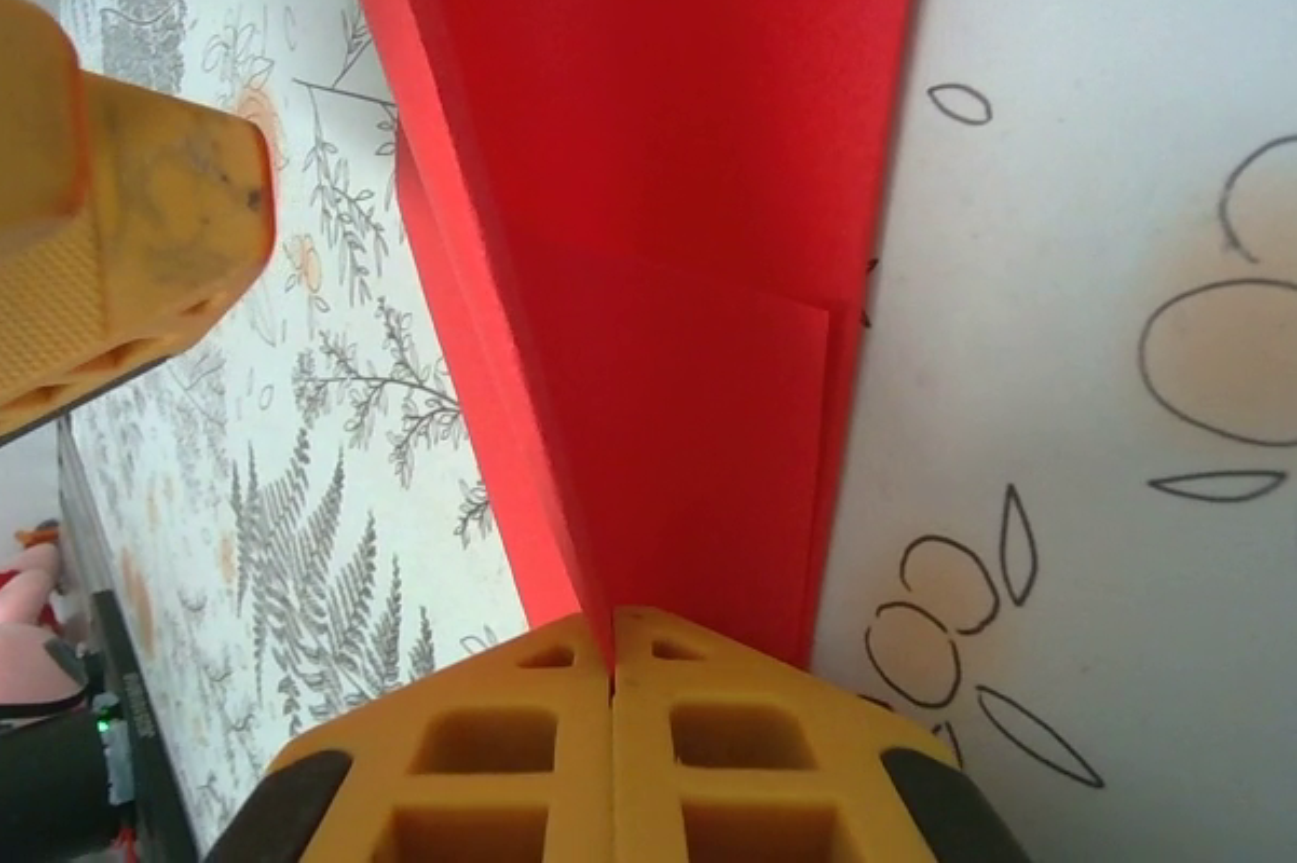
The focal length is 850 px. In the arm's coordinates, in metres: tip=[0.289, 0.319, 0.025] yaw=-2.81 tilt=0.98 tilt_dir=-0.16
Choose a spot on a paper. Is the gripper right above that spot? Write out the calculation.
Paper: pixel (670, 149)
Where the gripper would land: (684, 630)
Error right in the image ≈ 0.006 m
Error up in the image ≈ 0.054 m
Image right, in the arm's axes = (cos(yaw), sin(yaw)) = (cos(-2.81), sin(-2.81)) = (-0.946, -0.326)
Image up, in the arm's axes = (-sin(yaw), cos(yaw)) = (0.326, -0.946)
Move = error right × image right + error up × image up = 0.006 × (-0.946, -0.326) + 0.054 × (0.326, -0.946) = (0.012, -0.053) m
Goal = tip + move = (0.289, 0.319) + (0.012, -0.053) = (0.301, 0.266) m
Distance to move = √(0.012² + (-0.053)²) = 0.054 m
Lined up (within 0.02 m)? 0.054 ≥ 0.02, so no
